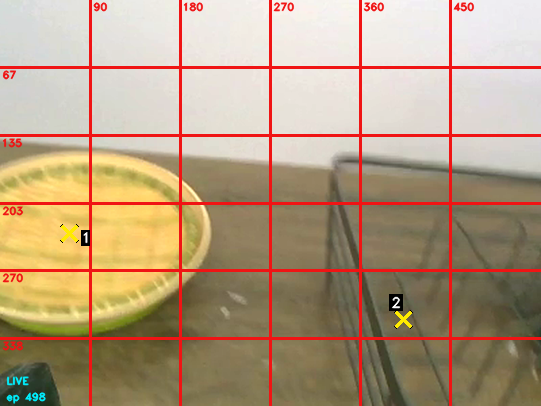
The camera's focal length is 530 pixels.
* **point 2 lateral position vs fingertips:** 0.087 meters to the right.
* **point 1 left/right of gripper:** Left.
